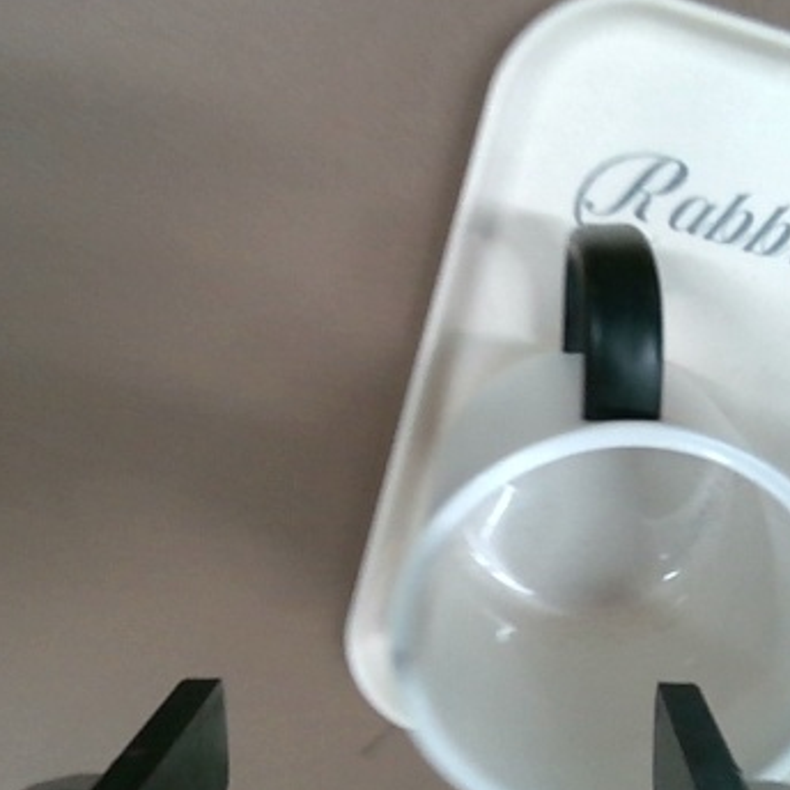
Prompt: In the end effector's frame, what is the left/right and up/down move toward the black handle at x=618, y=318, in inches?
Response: 1.4 to the right, 3.1 up

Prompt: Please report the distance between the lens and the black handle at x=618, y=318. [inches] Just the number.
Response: 6.9

